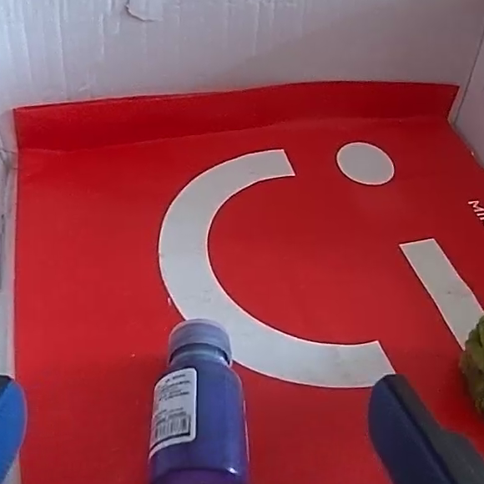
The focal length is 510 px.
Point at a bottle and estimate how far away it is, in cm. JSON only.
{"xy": [199, 426], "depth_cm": 13.2}
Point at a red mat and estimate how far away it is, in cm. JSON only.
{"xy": [278, 133], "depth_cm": 27.4}
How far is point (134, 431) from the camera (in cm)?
15.9
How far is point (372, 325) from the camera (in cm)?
19.5
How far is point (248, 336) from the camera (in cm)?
18.8
